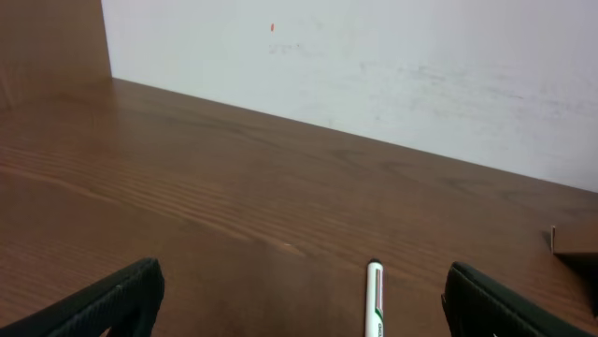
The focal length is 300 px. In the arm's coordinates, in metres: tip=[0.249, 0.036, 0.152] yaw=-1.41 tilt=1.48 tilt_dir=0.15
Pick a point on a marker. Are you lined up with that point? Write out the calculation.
Marker: pixel (375, 314)
Where the gripper would land if lowered straight down: below the image
Offset right in the image ≈ 0.090 m
Offset up in the image ≈ 0.095 m
Image right, in the arm's axes = (cos(yaw), sin(yaw)) = (cos(-1.41), sin(-1.41)) = (0.160, -0.987)
Image up, in the arm's axes = (-sin(yaw), cos(yaw)) = (0.987, 0.160)
Move = offset right × image right + offset up × image up = 0.090 × (0.160, -0.987) + 0.095 × (0.987, 0.160) = (0.108, -0.074) m
Goal = tip + move = (0.249, 0.036) + (0.108, -0.074) = (0.357, -0.038) m
Distance to move = √(0.108² + (-0.074)²) = 0.131 m
Lined up (within 0.02 m)? 0.131 ≥ 0.02, so no
